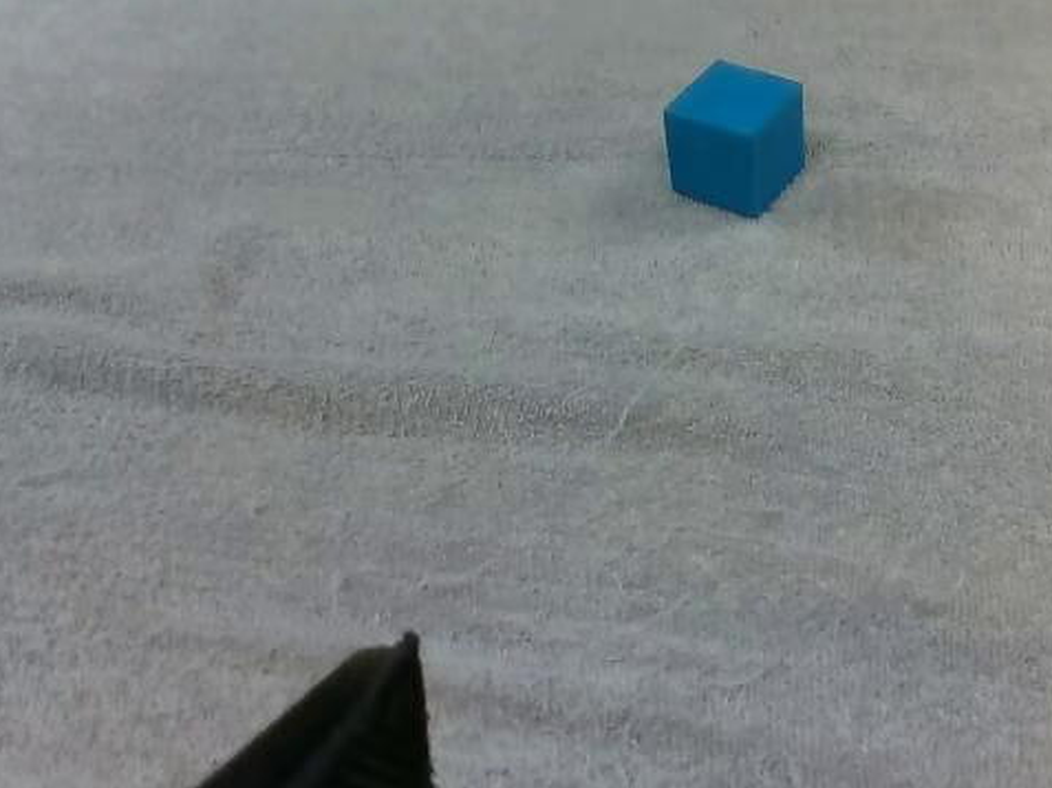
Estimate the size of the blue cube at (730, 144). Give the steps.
True size ≈ 5.4 cm
Edge pixels: (711, 204), (755, 72)
Size in the image = sqrt((755 - 711)^2 + (204 - 72)^2) = 139 px
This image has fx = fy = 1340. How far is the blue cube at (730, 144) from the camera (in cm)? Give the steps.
Depth = focal length * true size / size in the image = 1340 * 5.4 / 139 = 52.1 cm
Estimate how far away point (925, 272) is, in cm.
49.0
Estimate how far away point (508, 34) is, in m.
0.643
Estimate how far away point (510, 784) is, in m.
0.359
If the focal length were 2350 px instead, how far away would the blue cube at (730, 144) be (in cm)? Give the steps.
Depth = focal length * true size / size in the image = 2350 * 5.4 / 139 = 91.3 cm
